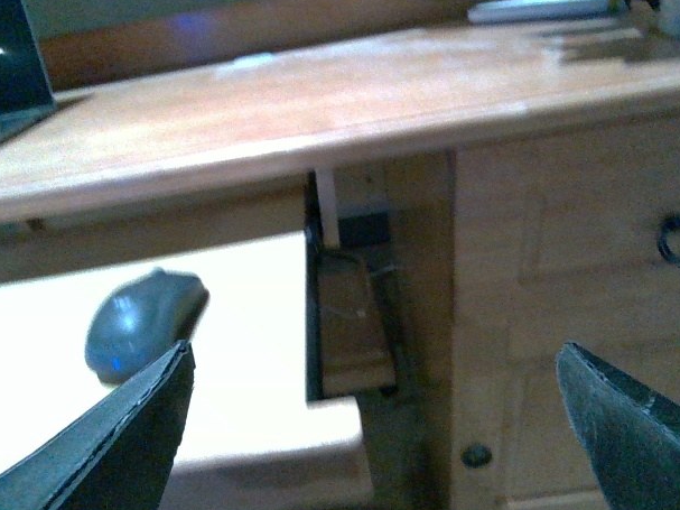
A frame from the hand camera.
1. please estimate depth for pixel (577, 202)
14.9 in
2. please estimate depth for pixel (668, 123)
13.6 in
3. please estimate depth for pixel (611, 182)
14.5 in
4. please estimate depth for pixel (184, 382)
3.8 in
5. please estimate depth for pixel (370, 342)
37.2 in
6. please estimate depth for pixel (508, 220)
15.3 in
